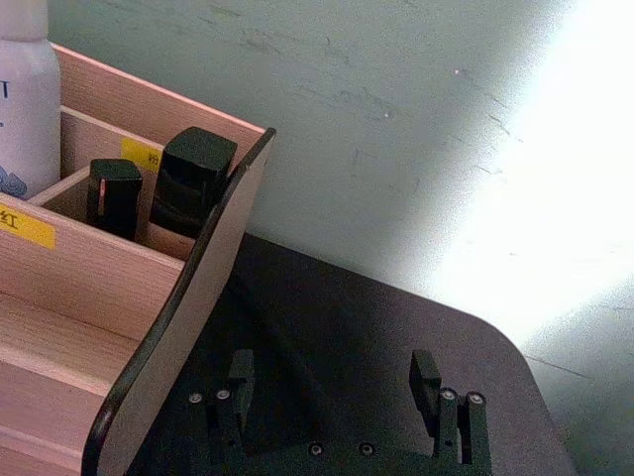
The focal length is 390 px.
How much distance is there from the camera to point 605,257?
0.381m

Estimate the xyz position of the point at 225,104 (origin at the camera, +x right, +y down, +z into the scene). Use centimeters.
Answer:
(-7.8, -11.7, 33.9)

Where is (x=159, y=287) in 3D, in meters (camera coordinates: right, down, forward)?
(-0.072, 0.023, 0.181)

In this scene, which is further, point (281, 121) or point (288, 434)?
point (281, 121)

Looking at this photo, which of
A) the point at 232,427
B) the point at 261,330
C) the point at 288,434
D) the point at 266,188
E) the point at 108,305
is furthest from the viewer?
the point at 266,188

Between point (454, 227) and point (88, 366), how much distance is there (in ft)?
1.057

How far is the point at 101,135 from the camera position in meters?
0.211

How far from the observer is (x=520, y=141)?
32.9 centimetres

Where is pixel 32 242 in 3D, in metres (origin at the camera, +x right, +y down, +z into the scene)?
(-0.130, 0.002, 0.178)

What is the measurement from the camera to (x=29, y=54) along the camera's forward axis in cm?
16.3

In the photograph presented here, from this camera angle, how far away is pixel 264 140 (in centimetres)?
23.0

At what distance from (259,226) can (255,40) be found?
6.90 inches

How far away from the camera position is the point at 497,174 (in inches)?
13.65

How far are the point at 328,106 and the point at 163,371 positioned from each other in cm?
24.2

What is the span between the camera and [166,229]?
0.623 ft

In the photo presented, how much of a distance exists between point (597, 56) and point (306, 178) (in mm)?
247

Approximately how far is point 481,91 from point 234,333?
0.888 ft

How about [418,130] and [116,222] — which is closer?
[116,222]

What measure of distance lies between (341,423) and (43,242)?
209mm

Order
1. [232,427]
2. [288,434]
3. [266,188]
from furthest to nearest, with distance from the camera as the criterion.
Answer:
[266,188], [288,434], [232,427]

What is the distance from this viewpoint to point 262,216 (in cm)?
39.9

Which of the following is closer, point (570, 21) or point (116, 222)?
point (116, 222)

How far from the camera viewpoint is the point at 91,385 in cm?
13.4
